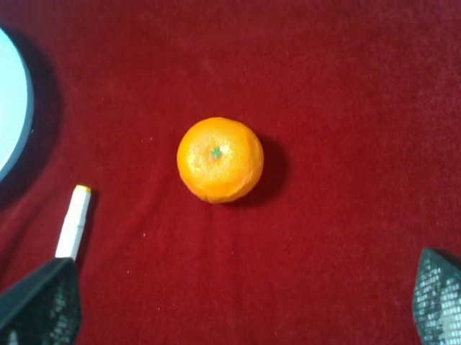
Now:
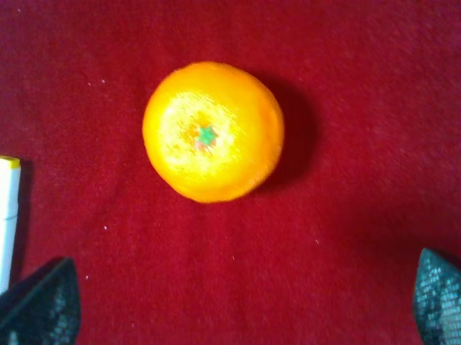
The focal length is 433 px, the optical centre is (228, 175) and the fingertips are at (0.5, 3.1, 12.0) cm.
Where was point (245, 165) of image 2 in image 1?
[239, 170]
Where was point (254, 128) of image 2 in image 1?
[244, 149]
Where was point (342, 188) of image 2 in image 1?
[304, 201]
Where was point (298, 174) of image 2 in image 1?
[275, 193]
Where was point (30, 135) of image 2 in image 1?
[100, 173]
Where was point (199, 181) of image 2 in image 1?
[211, 179]
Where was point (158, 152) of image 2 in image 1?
[187, 164]
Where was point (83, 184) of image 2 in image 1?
[131, 205]
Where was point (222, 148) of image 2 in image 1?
[225, 159]
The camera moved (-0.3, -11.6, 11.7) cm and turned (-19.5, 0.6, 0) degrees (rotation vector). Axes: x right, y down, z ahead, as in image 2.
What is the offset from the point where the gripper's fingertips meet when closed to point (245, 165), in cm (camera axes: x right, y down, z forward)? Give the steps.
Match in image 1: (239, 170)
Lens distortion: small
Corrected for the turn = (239, 170) rotated by (19.5, -0.6, 0) degrees = (235, 16)
Parallax in y = 16 - 165 = -149 px
Pixels from centre = 16 - 175 = -159 px
Depth = (focal length × move down - pixels from centre × move ahead) / parallax = (433 × (-11.6) - (-159) × 11.7) / (-149) = (-5022.8 - (-1860.3)) / (-149) = -3162.5 / (-149) = 21.2 cm
Right of the camera = (x - centre x) × depth / focal length = (245 - 228) × 21.2 / 433 = 0.8 cm
Down from the camera = (y - centre y) × depth / focal length = (165 - 175) × 21.2 / 433 = -0.5 cm
From the fingertips = (right, down, depth) - fingertips = (0.8, -0.5, 21.2) - (0.5, 3.1, 12.0) = (0.3, -3.6, 9.2) cm
Between the fingers? no
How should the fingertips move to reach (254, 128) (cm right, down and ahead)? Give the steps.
Match in image 1: (244, 149)
Lens distortion: small
Corrected for the turn = (244, 149) rotated by (19.5, -0.6, 0) degrees = (241, -8)
Parallax in y = -8 - 128 = -136 px
Pixels from centre = -8 - 175 = -183 px
Depth = (focal length × move down - pixels from centre × move ahead) / parallax = (433 × (-11.6) - (-183) × 11.7) / (-136) = (-5022.8 - (-2141.1)) / (-136) = -2881.7 / (-136) = 21.2 cm
Right of the camera = (x - centre x) × depth / focal length = (254 - 228) × 21.2 / 433 = 1.3 cm
Down from the camera = (y - centre y) × depth / focal length = (128 - 175) × 21.2 / 433 = -2.3 cm
From the fingertips = (right, down, depth) - fingertips = (1.3, -2.3, 21.2) - (0.5, 3.1, 12.0) = (0.8, -5.4, 9.2) cm
Between the fingers? no
